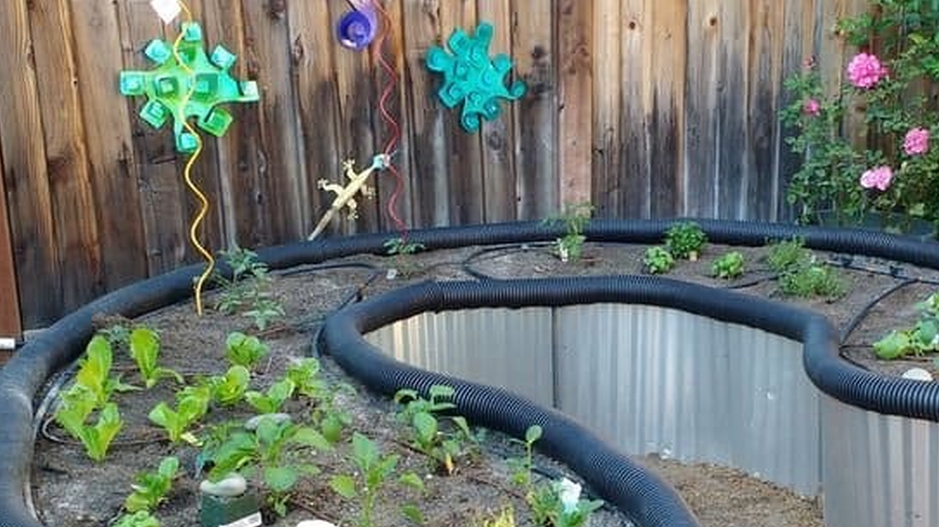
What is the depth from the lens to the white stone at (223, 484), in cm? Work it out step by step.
Opposite edges: (200, 494), (247, 481)
Real size across the view ≈ 9.0 cm
Size in pixels = sqrt((247 - 200)^2 + (494 - 481)^2) = 49 px
Focal length ≈ 1350 px
Depth = focal length * real size / size in pixels = 1350 * 9.0 / 49 = 248.0 cm
